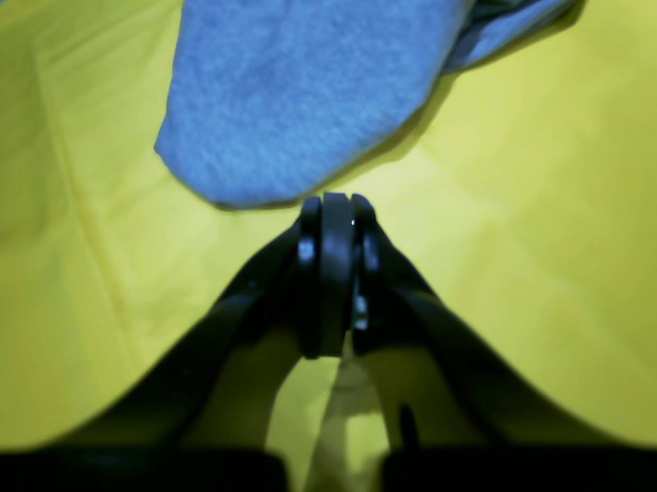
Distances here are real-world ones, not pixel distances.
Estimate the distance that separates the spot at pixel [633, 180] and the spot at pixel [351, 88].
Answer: 16.6cm
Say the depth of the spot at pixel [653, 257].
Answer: 18.7cm
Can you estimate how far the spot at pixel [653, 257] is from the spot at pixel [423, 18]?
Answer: 17.7cm
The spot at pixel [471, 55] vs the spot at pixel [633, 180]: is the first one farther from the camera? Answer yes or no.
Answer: Yes
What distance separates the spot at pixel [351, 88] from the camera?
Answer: 22.8cm
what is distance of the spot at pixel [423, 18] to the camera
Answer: 21.4cm
